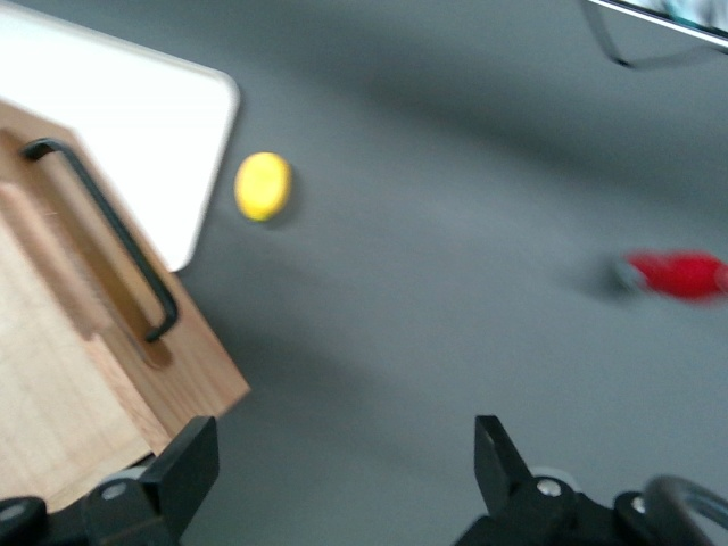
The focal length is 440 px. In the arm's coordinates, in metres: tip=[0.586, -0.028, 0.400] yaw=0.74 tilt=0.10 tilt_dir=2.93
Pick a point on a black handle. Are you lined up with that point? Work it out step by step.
Black handle: at (34, 150)
Spot straight below the gripper: (382, 297)
Error right in the image ≈ -0.237 m
Error up in the image ≈ 0.138 m
Image right, in the arm's axes = (cos(yaw), sin(yaw)) = (cos(0.74), sin(0.74)) = (0.738, 0.674)
Image up, in the arm's axes = (-sin(yaw), cos(yaw)) = (-0.674, 0.738)
Move = error right * image right + error up * image up = -0.237 * (0.738, 0.674) + 0.138 * (-0.674, 0.738) = (-0.268, -0.058) m
Goal = tip + move = (0.586, -0.028) + (-0.268, -0.058) = (0.318, -0.086) m
Distance to move = sqrt((-0.268)^2 + (-0.058)^2) = 0.274 m
Lined up (within 0.02 m)? 0.274 >= 0.02, so no
